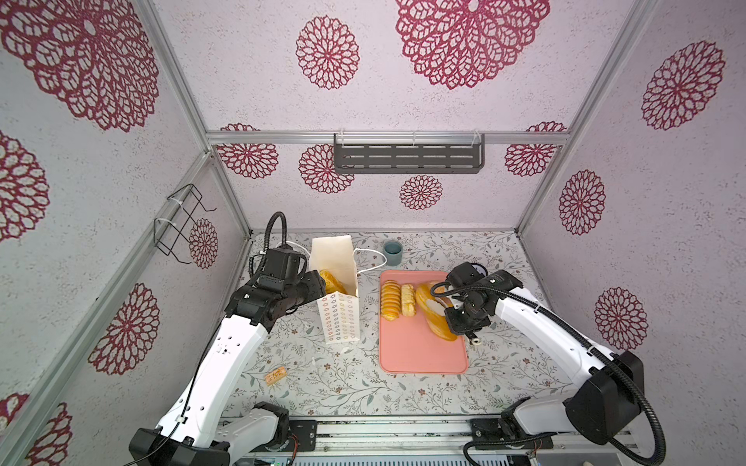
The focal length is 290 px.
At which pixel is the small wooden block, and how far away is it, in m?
(280, 373), 0.846 m
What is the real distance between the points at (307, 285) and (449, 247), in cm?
70.9
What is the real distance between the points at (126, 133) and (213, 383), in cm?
62.1
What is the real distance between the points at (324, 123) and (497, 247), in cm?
81.7
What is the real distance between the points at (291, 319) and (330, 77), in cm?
75.5
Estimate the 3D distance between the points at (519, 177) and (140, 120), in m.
1.186
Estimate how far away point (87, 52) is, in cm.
57.0
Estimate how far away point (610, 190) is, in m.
0.823
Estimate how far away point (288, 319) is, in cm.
97.5
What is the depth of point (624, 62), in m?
0.770
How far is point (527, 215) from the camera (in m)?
1.198
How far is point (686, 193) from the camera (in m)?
0.623
